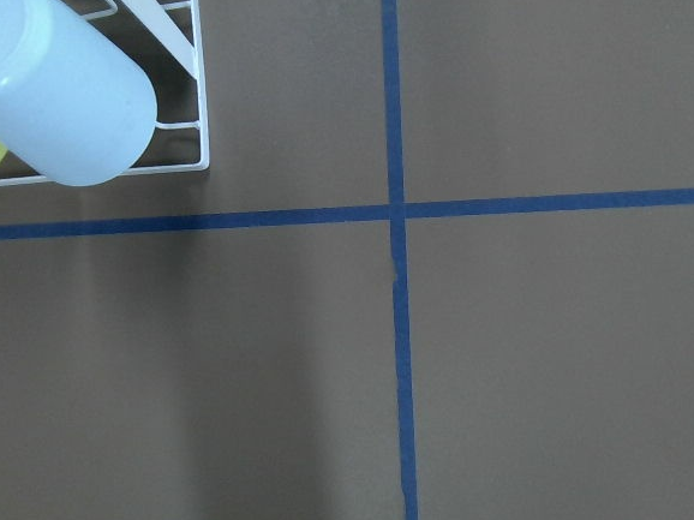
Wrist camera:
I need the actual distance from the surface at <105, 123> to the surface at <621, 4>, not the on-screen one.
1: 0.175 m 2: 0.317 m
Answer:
2
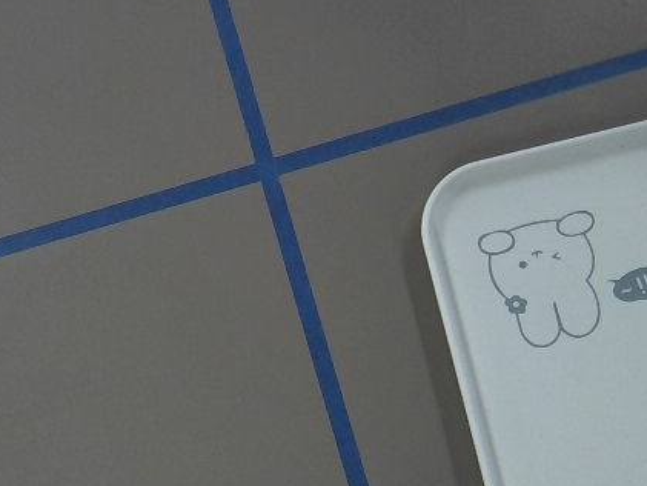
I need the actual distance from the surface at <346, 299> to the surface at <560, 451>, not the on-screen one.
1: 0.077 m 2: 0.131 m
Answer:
2
